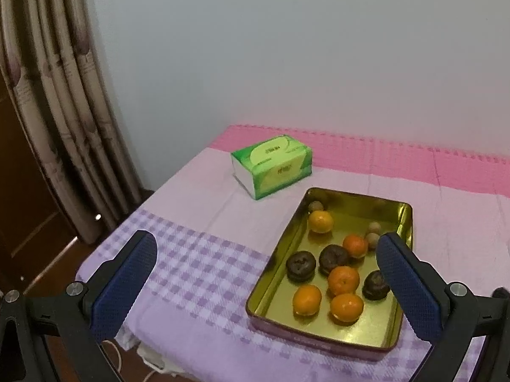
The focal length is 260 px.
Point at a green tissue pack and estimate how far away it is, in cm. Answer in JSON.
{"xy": [268, 166], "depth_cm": 46.7}
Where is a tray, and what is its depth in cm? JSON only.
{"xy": [376, 331], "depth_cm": 24.2}
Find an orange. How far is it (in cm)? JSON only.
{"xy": [343, 279], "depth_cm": 28.2}
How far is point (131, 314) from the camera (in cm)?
28.6
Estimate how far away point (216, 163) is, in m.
0.608
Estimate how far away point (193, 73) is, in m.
0.758
